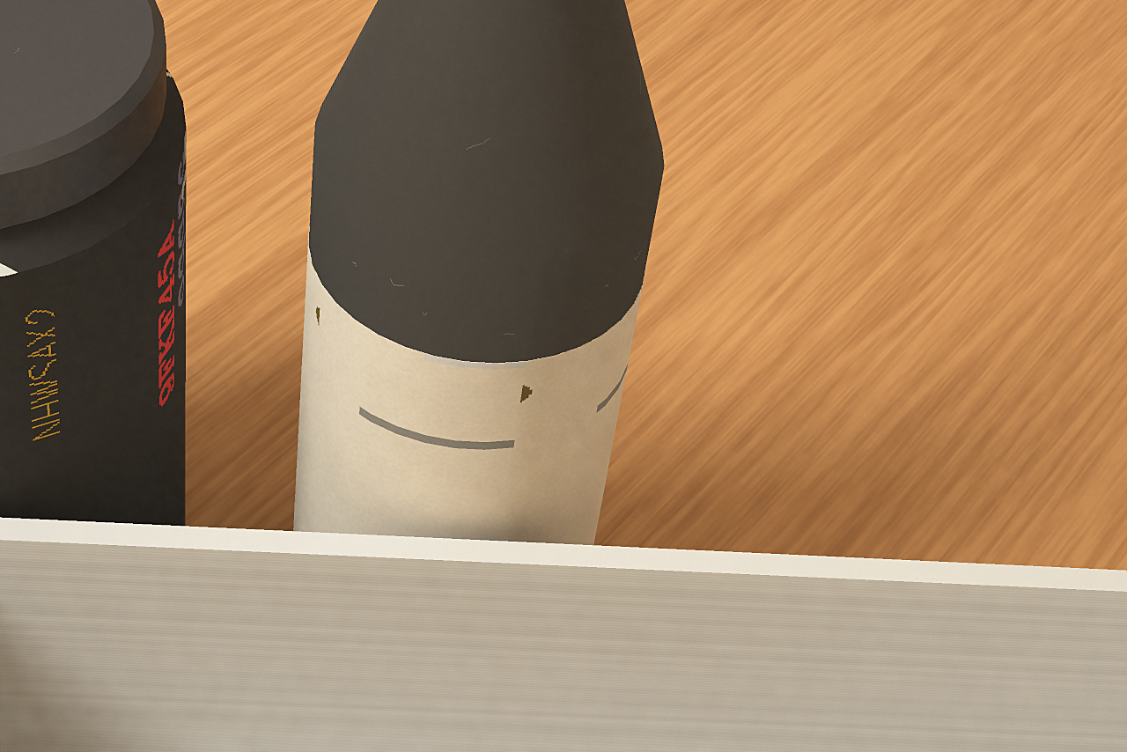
The distance from the surface at (233, 739) to the surface at (1103, 297) is 0.275 m.
The surface at (460, 463) and the surface at (714, 703) sit about 0.076 m from each other.
Along the optical axis, the surface at (1103, 297) is offset behind the surface at (990, 607) by 0.177 m.
The depth of the surface at (1037, 689) is 0.435 m.
